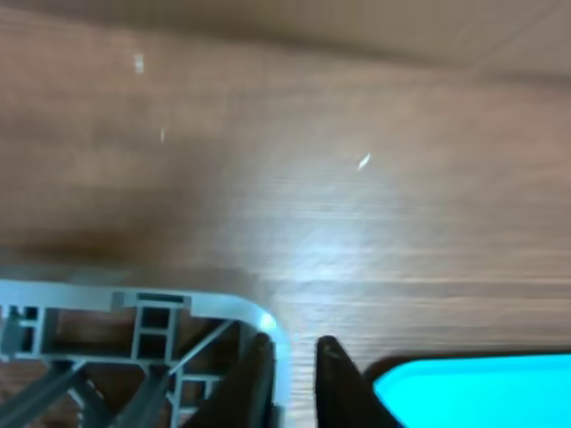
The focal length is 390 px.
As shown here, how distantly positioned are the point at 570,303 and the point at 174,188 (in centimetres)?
30.2

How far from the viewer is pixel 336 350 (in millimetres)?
82

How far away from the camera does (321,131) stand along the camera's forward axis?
27.2 cm

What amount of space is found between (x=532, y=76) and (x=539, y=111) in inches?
1.10

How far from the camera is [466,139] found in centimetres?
28.6

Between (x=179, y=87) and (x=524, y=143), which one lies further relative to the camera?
(x=524, y=143)

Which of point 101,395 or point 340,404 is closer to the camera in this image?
point 340,404

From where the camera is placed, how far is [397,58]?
28.4 centimetres

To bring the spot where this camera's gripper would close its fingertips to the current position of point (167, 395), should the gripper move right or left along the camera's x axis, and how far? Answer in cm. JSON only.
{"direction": "left", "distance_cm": 7.2}

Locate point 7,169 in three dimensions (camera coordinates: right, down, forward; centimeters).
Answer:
(-17.3, -2.8, 24.4)

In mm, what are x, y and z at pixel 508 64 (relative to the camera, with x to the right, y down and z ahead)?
(174, -116, 295)

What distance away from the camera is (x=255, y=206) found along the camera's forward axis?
0.856ft

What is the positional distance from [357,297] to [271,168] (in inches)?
4.18

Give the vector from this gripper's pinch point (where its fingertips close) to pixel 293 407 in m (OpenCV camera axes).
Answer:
(0.003, 0.092, 0.156)

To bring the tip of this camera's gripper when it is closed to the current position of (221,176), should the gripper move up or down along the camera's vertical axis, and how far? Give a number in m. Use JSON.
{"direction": "up", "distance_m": 0.059}

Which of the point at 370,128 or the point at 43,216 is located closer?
the point at 43,216

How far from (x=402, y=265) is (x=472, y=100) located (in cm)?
13.9

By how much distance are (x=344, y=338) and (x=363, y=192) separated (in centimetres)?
10.1

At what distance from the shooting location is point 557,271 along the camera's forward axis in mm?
285

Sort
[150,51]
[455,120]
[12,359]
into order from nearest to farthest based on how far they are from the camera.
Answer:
[12,359]
[150,51]
[455,120]

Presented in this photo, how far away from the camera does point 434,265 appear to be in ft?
0.896

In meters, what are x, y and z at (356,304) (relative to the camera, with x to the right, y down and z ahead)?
(0.048, 0.062, 0.263)

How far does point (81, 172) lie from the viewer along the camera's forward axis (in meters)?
0.249

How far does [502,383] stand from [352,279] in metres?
0.130

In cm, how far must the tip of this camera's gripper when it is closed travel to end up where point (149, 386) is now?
16.5

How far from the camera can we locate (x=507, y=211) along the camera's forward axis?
28.5 cm

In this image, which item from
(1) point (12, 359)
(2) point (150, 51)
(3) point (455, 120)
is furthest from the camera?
(3) point (455, 120)
